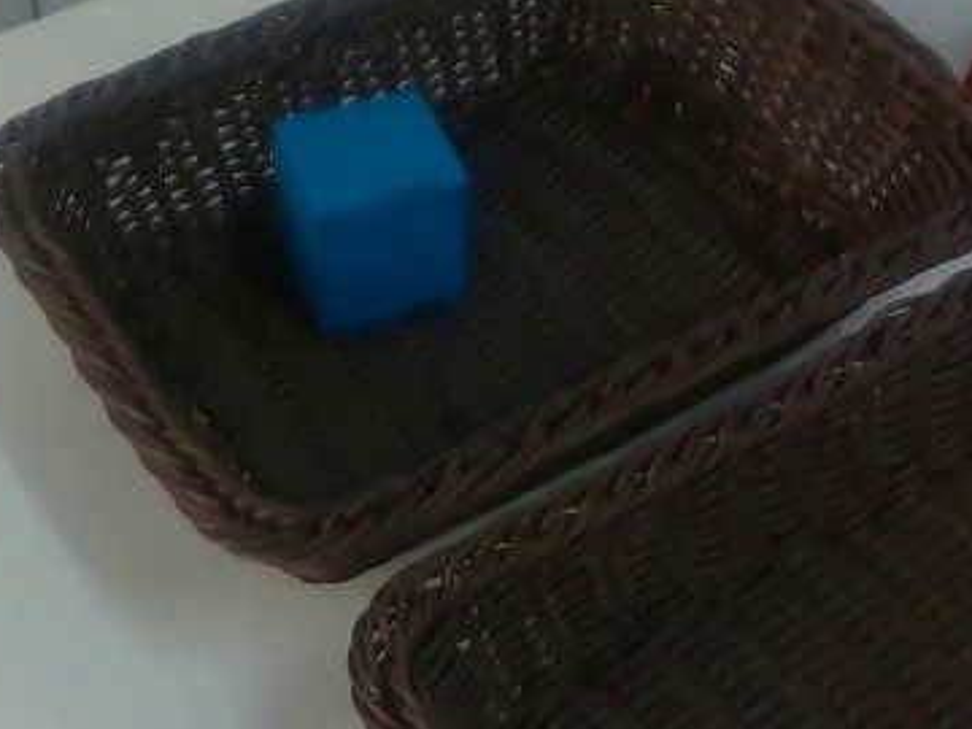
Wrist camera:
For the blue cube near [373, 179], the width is 6 cm.
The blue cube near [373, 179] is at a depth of 51 cm.
